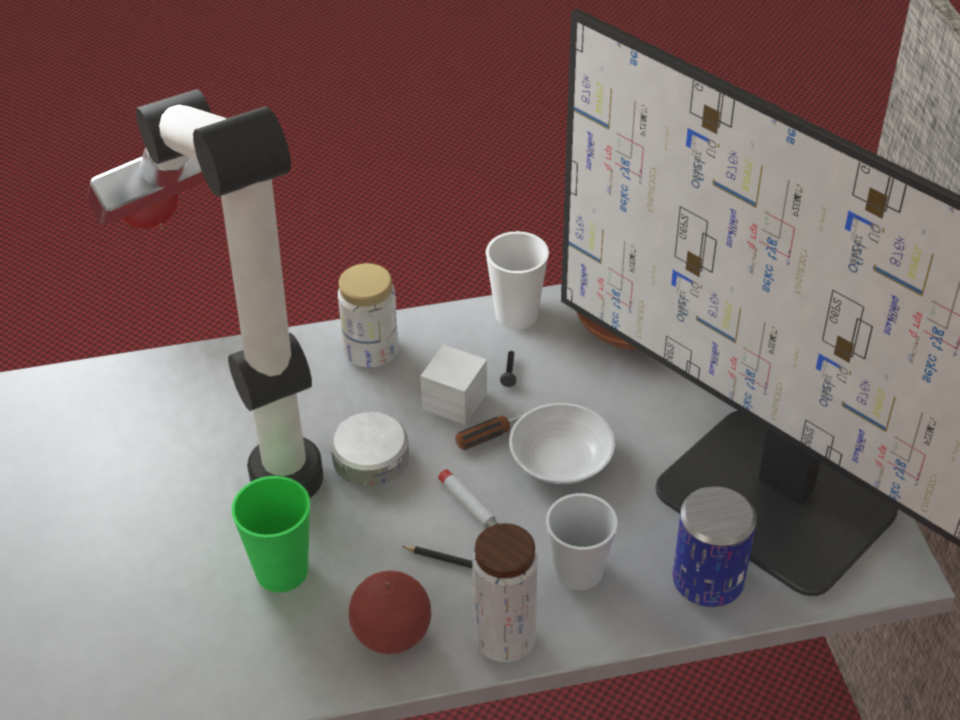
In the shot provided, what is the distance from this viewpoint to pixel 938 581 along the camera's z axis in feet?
5.15

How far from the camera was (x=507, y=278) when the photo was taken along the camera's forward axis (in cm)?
176.7

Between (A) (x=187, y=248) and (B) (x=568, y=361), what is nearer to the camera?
(B) (x=568, y=361)

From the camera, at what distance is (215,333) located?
2.82m

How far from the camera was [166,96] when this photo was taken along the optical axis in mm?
3347

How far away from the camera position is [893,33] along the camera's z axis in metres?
3.48

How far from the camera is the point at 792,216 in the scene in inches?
54.67

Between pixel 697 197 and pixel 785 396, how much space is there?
0.23 meters

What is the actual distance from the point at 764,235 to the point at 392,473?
1.614ft

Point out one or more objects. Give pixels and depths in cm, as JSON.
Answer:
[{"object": "bowl", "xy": [562, 443], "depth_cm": 170.2}, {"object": "can", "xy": [713, 546], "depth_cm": 147.5}]

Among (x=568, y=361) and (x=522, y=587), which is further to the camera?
(x=568, y=361)

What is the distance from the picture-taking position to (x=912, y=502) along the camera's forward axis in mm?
1483

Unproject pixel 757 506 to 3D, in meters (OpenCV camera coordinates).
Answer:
(0.296, 0.156, 1.628)

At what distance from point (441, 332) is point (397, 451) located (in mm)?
227

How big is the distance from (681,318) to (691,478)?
188 mm

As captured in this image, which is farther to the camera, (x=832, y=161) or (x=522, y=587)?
(x=522, y=587)

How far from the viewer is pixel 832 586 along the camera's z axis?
156.3cm

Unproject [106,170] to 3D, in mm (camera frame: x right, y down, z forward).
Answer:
(-775, -393, 3166)
